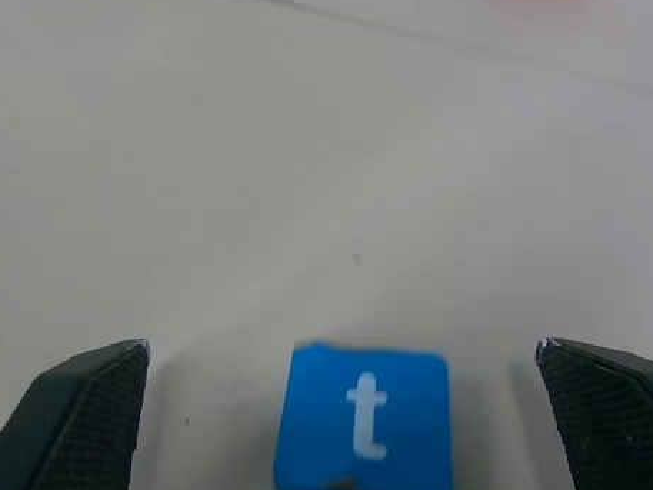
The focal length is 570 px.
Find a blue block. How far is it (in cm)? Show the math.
Position in the image: (366, 415)
Endpoints: (281, 421), (449, 438)
Apparent size = √((449 − 281)² + (438 − 421)²) = 169 px
Physical size ≈ 3.0 cm
Distance from the camera = focal length × physical size / apparent size = 570 × 3.0 / 169 = 10.1 cm
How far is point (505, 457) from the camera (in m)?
0.104
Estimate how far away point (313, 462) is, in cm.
9.7
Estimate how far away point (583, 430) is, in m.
0.086
